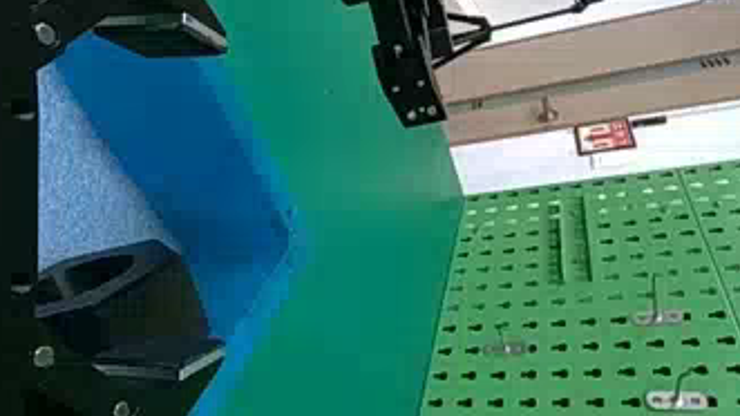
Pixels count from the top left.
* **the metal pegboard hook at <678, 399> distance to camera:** 675 millimetres
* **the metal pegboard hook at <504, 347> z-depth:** 829 millimetres
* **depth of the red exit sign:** 1710 millimetres
